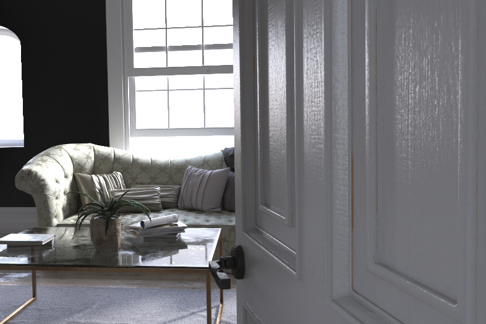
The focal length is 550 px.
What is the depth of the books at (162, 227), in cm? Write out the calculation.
Edge pixels: (142, 228), (186, 227)
Actual size ≈ 30.3 cm
Size in the image = √((186 - 142)² + (228 - 227)²) = 44 px
Depth = focal length · actual size / size in the image = 550 · 30.3 / 44 = 378.8 cm
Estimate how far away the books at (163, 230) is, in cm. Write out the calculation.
Edge pixels: (140, 231), (186, 227)
Actual size ≈ 31.6 cm
Size in the image = √((186 - 140)² + (231 - 227)²) = 46 px
Depth = focal length · actual size / size in the image = 550 · 31.6 / 46 = 377.8 cm
